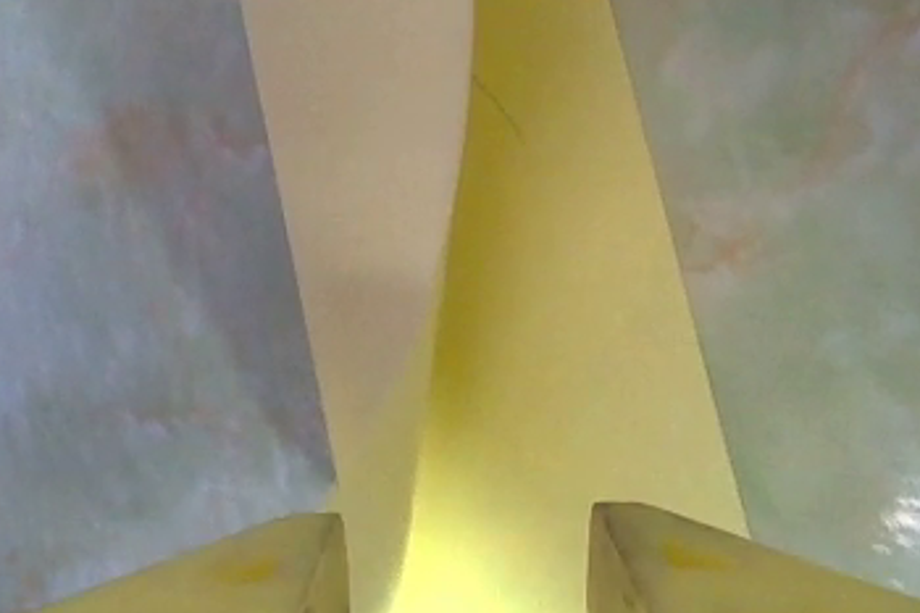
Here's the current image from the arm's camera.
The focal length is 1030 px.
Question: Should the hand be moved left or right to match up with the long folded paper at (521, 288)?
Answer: Right.

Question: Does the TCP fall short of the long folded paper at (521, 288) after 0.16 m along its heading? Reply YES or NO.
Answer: NO.

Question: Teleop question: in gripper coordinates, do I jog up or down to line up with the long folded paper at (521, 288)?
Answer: Down.

